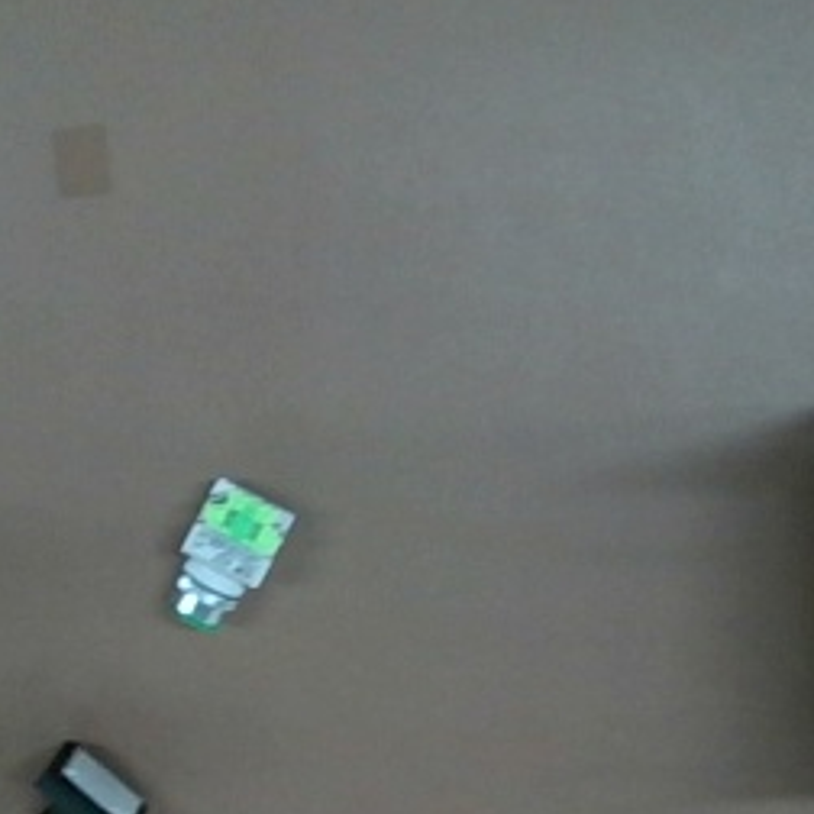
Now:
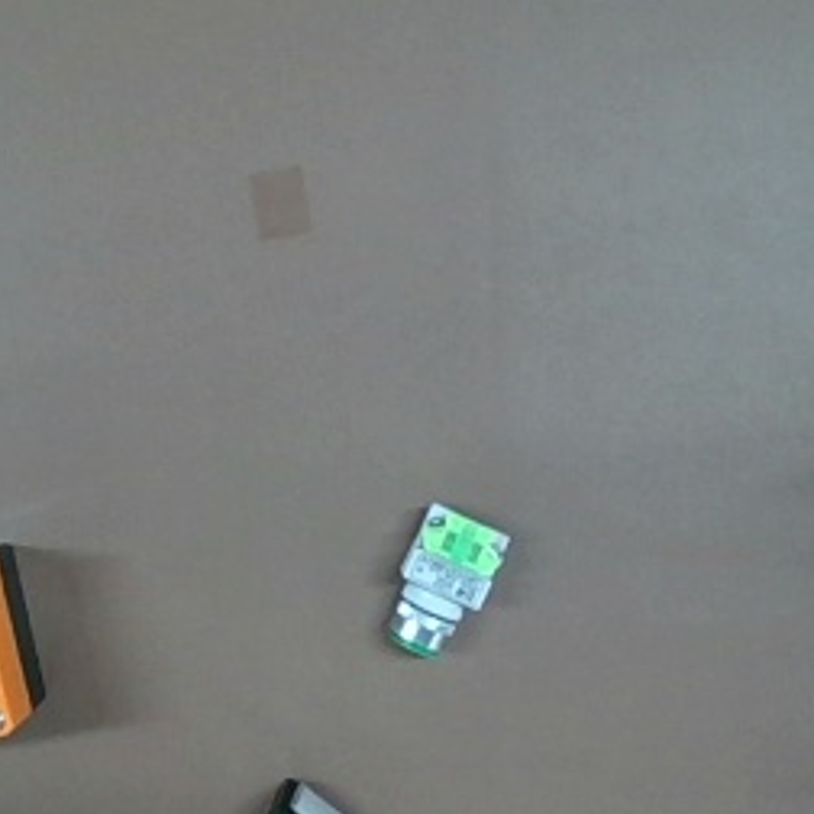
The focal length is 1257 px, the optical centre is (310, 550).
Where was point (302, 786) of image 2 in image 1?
[78, 749]
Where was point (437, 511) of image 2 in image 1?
[222, 487]
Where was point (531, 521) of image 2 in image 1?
[317, 501]
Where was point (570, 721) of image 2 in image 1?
[347, 701]
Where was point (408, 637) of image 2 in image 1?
[186, 612]
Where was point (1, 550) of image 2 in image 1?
out of view
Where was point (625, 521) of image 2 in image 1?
[413, 507]
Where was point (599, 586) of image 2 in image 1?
[383, 569]
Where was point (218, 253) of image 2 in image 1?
[15, 207]
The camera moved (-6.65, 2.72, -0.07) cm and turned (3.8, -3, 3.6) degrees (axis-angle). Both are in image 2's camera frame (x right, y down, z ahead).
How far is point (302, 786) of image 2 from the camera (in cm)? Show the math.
Match in image 1: (78, 749)
Lens distortion: small
With the camera's turn undone = (78, 749) rotated by (-3.8, 3, -3.6) degrees = (158, 846)
Shift in x = 158 − 302 = -144 px
Pixels from centre = 158 − 310 = -152 px
Depth = (focal length × move right − pixels from centre × move ahead) ÷ shift = (1257 × (-6.65) − (-152) × (-0.07)) ÷ (-144) = (-8359.05 − 10.64) ÷ (-144) = -8369.69 ÷ (-144) = 58.1 cm
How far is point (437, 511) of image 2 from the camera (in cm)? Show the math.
Match in image 1: (222, 487)
Lens distortion: small
With the camera's turn undone = (222, 487) rotated by (-3.8, 3, -3.6) degrees = (287, 574)
Shift in x = 287 − 437 = -150 px
Pixels from centre = 287 − 310 = -23 px
Depth = (focal length × move right − pixels from centre × move ahead) ÷ shift = (1257 × (-6.65) − (-23) × (-0.07)) ÷ (-150) = (-8359.05 − 1.61) ÷ (-150) = -8360.66 ÷ (-150) = 55.7 cm
